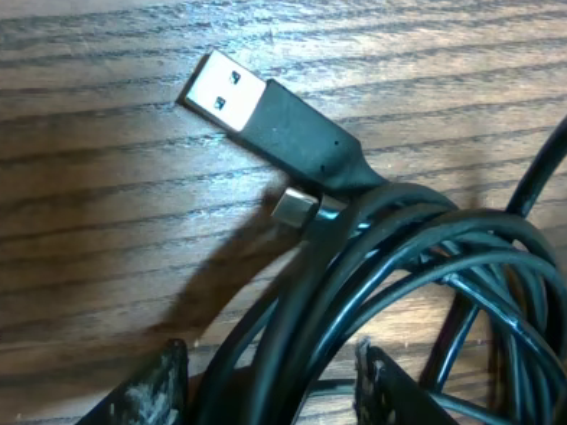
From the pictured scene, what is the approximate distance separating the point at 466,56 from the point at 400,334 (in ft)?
0.237

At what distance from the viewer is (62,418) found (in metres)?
0.096

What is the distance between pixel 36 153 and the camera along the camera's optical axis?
0.286ft

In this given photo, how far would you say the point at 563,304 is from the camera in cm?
12.0

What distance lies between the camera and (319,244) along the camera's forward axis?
9.6 cm

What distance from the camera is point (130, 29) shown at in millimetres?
89

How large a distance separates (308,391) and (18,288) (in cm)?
5.9

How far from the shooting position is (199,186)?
9.8cm

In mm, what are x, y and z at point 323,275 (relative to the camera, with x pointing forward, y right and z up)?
(93, 8, -13)

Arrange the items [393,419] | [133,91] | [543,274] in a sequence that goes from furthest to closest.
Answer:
1. [543,274]
2. [133,91]
3. [393,419]

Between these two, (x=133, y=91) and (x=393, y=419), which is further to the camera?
(x=133, y=91)

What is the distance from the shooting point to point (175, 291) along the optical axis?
10.0 cm

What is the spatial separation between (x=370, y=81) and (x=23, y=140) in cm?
7.4

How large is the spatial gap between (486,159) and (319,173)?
0.162 ft

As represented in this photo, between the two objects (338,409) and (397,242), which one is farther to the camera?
(338,409)

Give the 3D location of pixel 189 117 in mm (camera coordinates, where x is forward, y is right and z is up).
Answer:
(96, -19, 20)

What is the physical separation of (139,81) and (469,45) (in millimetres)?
80

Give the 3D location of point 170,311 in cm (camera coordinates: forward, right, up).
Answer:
(10.0, -2.4, -2.1)

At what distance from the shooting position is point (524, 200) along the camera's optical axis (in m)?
0.116

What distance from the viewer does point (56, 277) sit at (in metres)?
0.092

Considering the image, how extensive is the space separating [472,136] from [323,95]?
0.043 m

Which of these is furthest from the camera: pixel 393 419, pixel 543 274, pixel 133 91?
pixel 543 274

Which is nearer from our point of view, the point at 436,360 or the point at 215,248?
the point at 215,248
